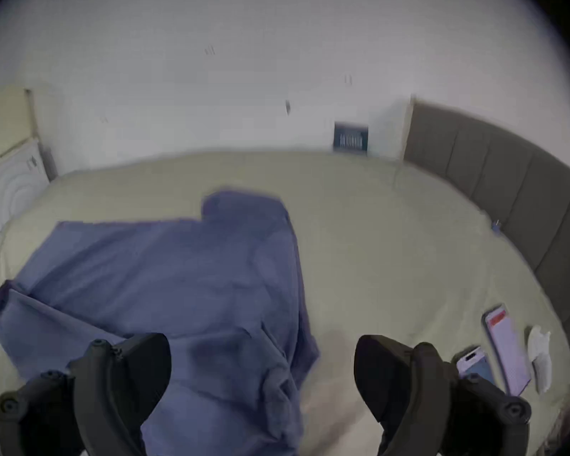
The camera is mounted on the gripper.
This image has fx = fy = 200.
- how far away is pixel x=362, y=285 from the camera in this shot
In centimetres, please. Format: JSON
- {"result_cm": 25.1}
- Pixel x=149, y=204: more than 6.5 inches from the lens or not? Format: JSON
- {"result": true}
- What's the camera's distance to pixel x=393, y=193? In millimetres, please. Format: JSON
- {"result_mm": 493}
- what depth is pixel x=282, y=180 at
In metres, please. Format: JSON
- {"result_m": 0.529}
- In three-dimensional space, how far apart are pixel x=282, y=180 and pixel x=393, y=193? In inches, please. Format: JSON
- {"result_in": 11.8}
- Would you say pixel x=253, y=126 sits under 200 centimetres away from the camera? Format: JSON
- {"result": true}
